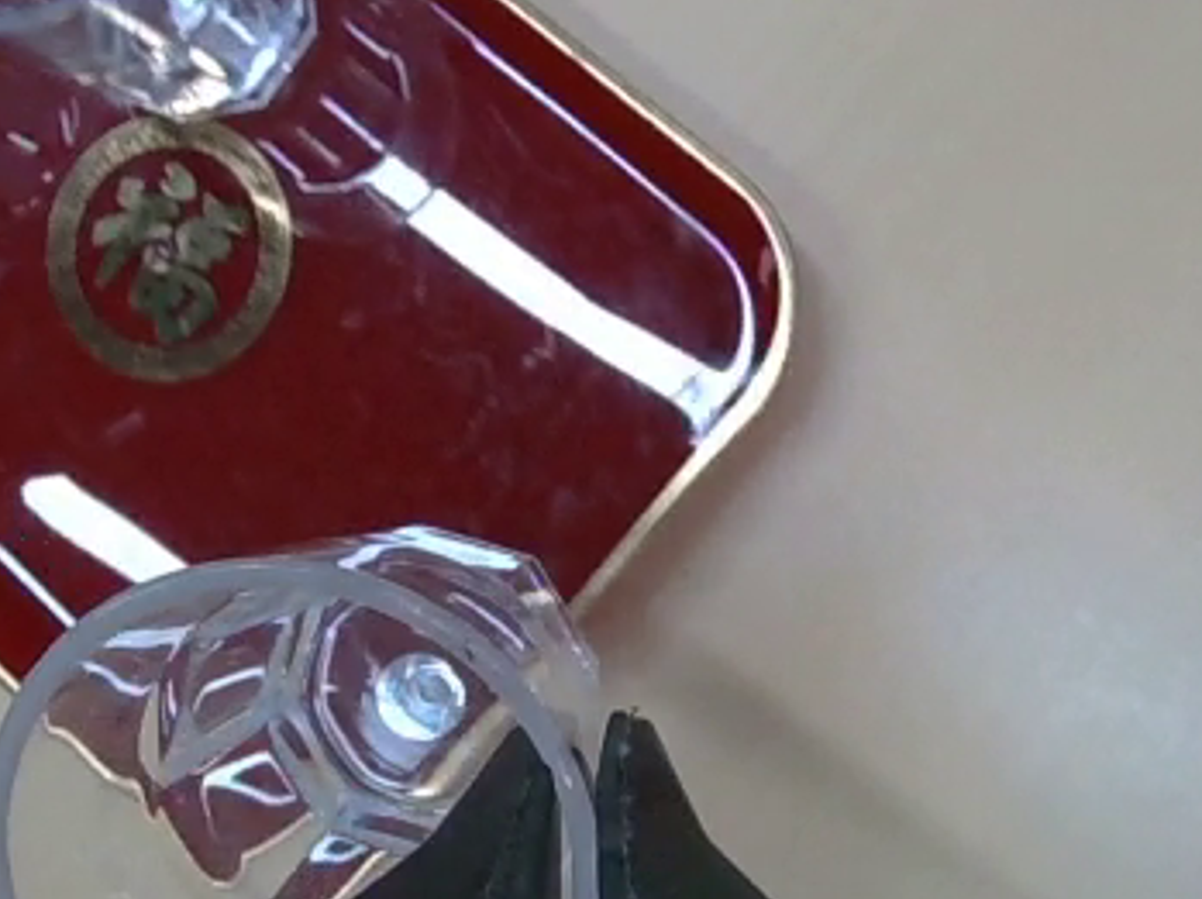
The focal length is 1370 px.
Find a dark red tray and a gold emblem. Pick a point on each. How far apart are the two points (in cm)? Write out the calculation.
Dark red tray: at (532, 325), depth ≈ 27.0 cm
Gold emblem: at (170, 215), depth ≈ 28.3 cm
Gap in the image plane ≈ 8.1 cm
Depth gap = 28.3 - 27.0 = 1.3 cm
Total distance = √(gap in the image plane² + depth gap²) = √(8.1² + 1.3²) = 8.2 cm
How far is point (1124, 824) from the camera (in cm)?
25.5
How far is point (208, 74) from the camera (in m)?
0.265
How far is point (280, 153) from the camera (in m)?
0.278
